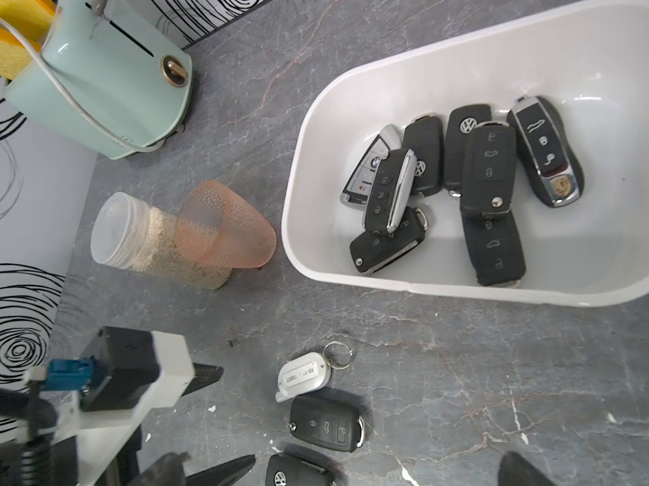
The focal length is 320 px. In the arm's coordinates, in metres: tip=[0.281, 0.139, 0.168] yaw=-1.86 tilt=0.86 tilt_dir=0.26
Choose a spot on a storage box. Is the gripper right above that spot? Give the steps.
Storage box: at (638, 154)
Where the gripper would land: (462, 404)
Error right in the picture ≈ 0.120 m
Error up in the picture ≈ 0.148 m
Picture right, in the arm's axes = (cos(yaw), sin(yaw)) = (cos(-1.86), sin(-1.86)) = (-0.285, -0.958)
Picture up, in the arm's axes = (-sin(yaw), cos(yaw)) = (0.958, -0.285)
Move = error right × picture right + error up × picture up = 0.120 × (-0.285, -0.958) + 0.148 × (0.958, -0.285) = (0.108, -0.157) m
Target = tip + move = (0.281, 0.139) + (0.108, -0.157) = (0.389, -0.018) m
Length of the move = √(0.108² + (-0.157)²) = 0.191 m
Lined up (within 0.02 m)? 0.191 ≥ 0.02, so no
